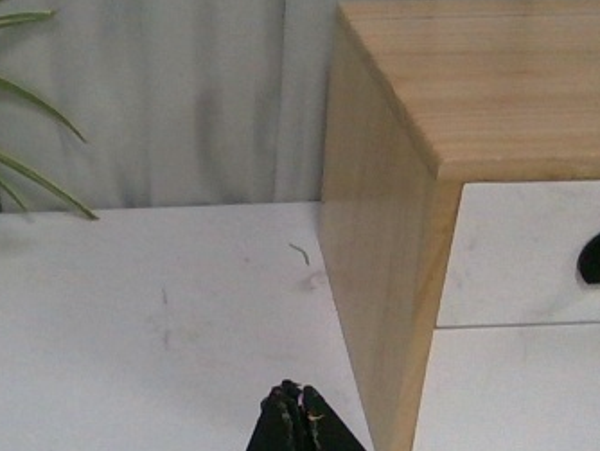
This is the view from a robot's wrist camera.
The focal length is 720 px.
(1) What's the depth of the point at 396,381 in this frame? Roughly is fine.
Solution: 38 centimeters.
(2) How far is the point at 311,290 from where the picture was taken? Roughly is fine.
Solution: 58 centimeters.
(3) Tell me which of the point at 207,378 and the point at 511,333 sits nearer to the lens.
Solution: The point at 511,333.
